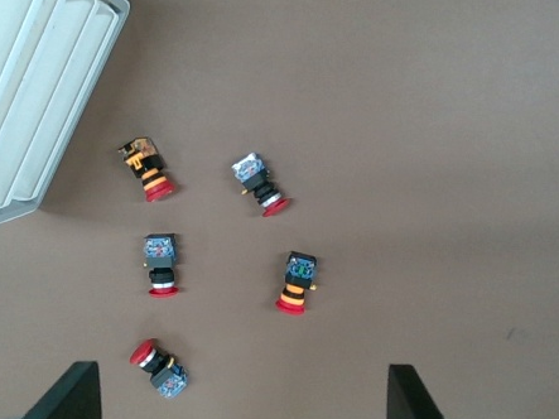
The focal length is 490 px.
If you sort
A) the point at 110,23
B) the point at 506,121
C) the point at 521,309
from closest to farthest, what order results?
the point at 110,23 → the point at 506,121 → the point at 521,309

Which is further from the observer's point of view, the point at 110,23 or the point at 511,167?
the point at 511,167

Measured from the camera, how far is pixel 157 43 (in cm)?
59.1

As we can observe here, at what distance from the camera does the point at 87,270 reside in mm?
638

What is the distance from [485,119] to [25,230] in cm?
60.3

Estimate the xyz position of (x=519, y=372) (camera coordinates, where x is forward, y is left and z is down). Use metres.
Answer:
(0.672, -0.329, 0.224)

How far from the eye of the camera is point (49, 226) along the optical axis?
62.7 cm

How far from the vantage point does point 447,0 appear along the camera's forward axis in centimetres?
58.8

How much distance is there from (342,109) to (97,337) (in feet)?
1.447

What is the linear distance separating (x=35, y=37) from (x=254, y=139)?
268 millimetres

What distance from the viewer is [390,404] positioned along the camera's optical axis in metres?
0.151

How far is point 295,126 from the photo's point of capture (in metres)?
0.610

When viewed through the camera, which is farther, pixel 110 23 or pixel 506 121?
pixel 506 121

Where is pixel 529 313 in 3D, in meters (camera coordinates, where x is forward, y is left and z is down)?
(0.657, -0.336, 0.140)

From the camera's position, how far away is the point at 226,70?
0.597m

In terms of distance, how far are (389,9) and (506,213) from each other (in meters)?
0.299

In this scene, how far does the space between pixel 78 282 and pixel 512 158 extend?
58.4 centimetres

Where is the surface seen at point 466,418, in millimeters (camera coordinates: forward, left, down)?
(682, -261, 291)

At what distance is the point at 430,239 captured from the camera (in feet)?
2.091

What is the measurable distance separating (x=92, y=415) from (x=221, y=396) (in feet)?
1.843

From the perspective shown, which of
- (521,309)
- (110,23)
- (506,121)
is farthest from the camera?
(521,309)

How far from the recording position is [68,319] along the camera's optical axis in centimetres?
64.9
